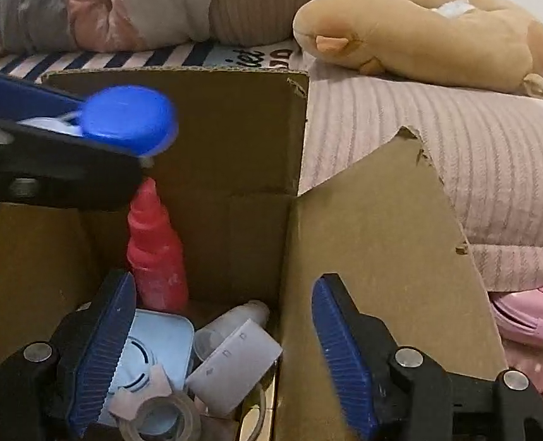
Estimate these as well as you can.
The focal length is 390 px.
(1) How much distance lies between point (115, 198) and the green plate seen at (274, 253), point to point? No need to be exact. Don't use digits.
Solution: Not in the image.
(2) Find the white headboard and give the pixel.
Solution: Not in frame.
(3) Is point (243, 12) set back farther from the camera than point (325, 160)? Answer yes or no.
Solution: Yes.
(4) Need depth of point (149, 71) from the camera. No need to be exact. Don't use digits.
Solution: Six inches.
(5) Could you estimate how far the tan plush seen at (421, 43) is from the camera? No need to be exact. Don't use digits.
Solution: Fourteen inches.
